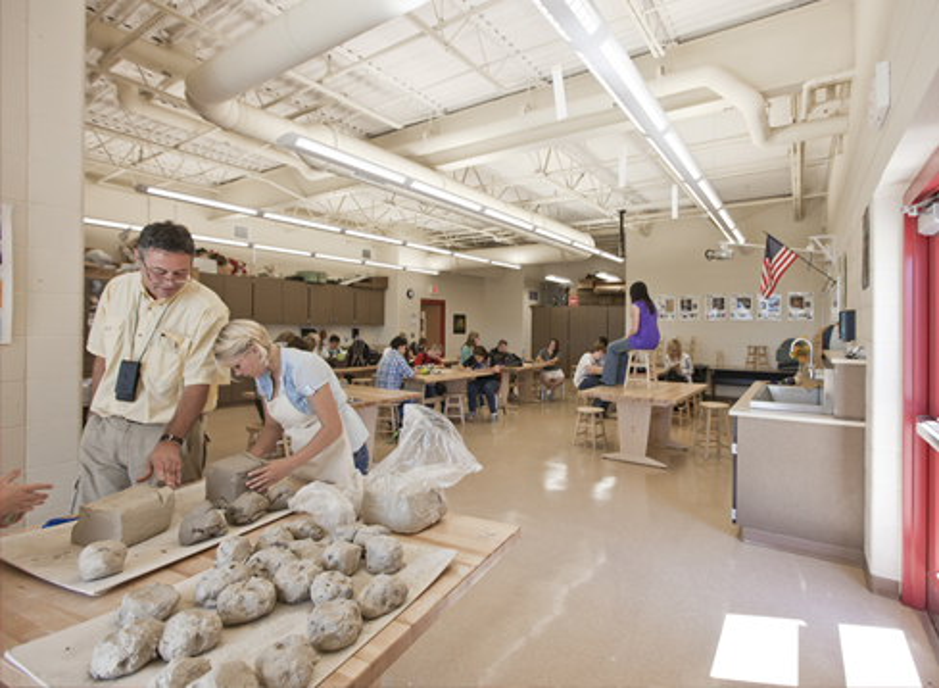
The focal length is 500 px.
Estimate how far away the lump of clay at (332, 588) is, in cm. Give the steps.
Endpoints: (309, 589), (354, 589)
Actual size ≈ 9.7 cm
Size in pixels = 354 − 309 = 45 px
Distance from the camera = focal length × actual size ÷ size in pixels = 500 × 9.7 ÷ 45 = 107.8 cm
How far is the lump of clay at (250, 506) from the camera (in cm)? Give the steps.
Endpoints: (230, 523), (264, 494)
Actual size ≈ 13.5 cm
Size in pixels = √((264 − 230)² + (523 − 494)²) = 45 px
Distance from the camera = focal length × actual size ÷ size in pixels = 500 × 13.5 ÷ 45 = 150.0 cm
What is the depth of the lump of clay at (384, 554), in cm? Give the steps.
Endpoints: (384, 535), (384, 573)
Actual size ≈ 9.6 cm
Size in pixels = 573 − 535 = 38 px
Distance from the camera = focal length × actual size ÷ size in pixels = 500 × 9.6 ÷ 38 = 126.3 cm
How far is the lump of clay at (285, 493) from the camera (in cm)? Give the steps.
Endpoints: (294, 476), (269, 510)
Actual size ≈ 13.6 cm
Size in pixels = √((294 − 269)² + (510 − 476)²) = 42 px
Distance from the camera = focal length × actual size ÷ size in pixels = 500 × 13.6 ÷ 42 = 161.9 cm
